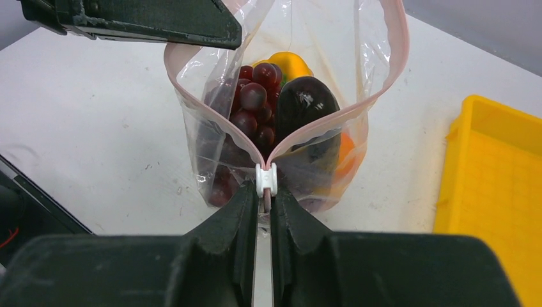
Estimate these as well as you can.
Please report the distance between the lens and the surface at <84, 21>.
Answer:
about 0.121m
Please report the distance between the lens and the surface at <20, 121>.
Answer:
about 0.425m
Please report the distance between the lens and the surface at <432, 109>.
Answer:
about 0.494m
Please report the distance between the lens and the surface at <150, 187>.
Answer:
about 0.393m
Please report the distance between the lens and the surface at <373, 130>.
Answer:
about 0.464m
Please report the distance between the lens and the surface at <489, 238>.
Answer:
about 0.392m
